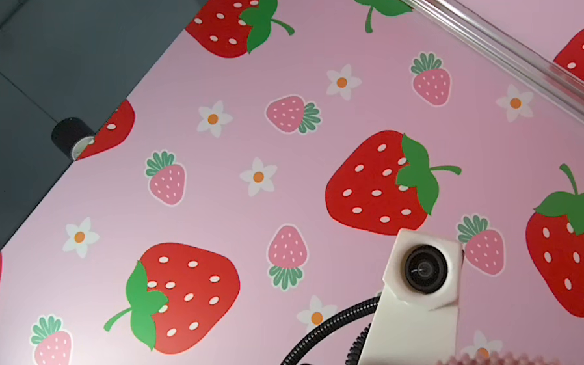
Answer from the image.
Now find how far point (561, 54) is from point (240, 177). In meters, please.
Approx. 0.553 metres
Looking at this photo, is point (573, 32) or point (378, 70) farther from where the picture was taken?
Point (378, 70)
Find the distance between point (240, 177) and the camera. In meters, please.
Approx. 0.767 metres
